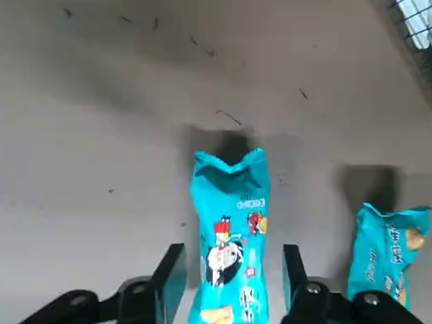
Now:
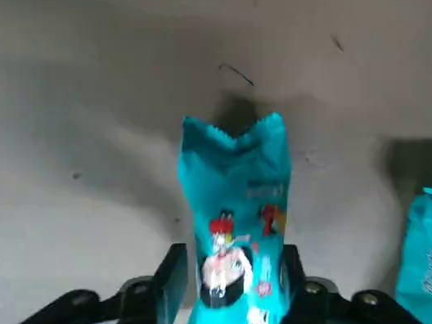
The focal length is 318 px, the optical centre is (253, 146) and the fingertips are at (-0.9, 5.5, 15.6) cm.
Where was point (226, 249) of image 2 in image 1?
[224, 243]
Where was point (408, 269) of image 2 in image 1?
[356, 263]
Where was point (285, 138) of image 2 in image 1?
[266, 165]
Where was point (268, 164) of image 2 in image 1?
[255, 183]
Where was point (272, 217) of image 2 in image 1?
[257, 221]
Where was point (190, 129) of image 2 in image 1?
[200, 159]
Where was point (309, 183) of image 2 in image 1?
[283, 197]
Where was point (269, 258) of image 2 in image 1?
[254, 250]
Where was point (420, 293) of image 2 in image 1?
[364, 280]
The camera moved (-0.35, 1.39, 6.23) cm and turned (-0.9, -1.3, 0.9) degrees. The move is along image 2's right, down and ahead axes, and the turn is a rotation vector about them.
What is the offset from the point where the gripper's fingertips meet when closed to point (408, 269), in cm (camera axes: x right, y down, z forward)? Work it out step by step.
Match in image 1: (356, 263)
Lens distortion: small
Without the rotation = (356, 263) rotated by (0.9, 1.3, -0.9) degrees = (365, 257)
Shift in x = 365 - 408 = -43 px
Pixels from centre = 365 - 253 = 112 px
Depth = (focal length · move right - pixels from centre · move ahead) / shift = (318 · (-0.35) - 112 · 6.23) / (-43) = (-111.3 - 697.76) / (-43) = -809.06 / (-43) = 18.8 cm
Right of the camera ≈ 9.3 cm
Down from the camera ≈ 7.4 cm
From the fingertips = (right, down, depth) - fingertips = (9.3, 7.4, 18.8) - (-0.9, 5.5, 15.6) = (10.2, 1.9, 3.2) cm
If I closed now, would that point be between the fingertips? no
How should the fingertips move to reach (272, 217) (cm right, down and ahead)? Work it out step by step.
Match in image 1: (257, 221)
Lens distortion: small
Without the rotation = (257, 221) rotated by (0.9, 1.3, -0.9) degrees = (265, 216)
Shift in x = 265 - 272 = -7 px, too small to triangulate
Estimated depth ≈ 13.8 cm
Right of the camera = (x - centre x) · depth / focal length = (272 - 253) · 13.8 / 318 = 0.8 cm
Down from the camera = (y - centre y) · depth / focal length = (217 - 146) · 13.8 / 318 = 3.1 cm
From the fingertips = (right, down, depth) - fingertips = (0.8, 3.1, 13.8) - (-0.9, 5.5, 15.6) = (1.7, -2.4, -1.8) cm
If I closed now, would that point be between the fingertips? no
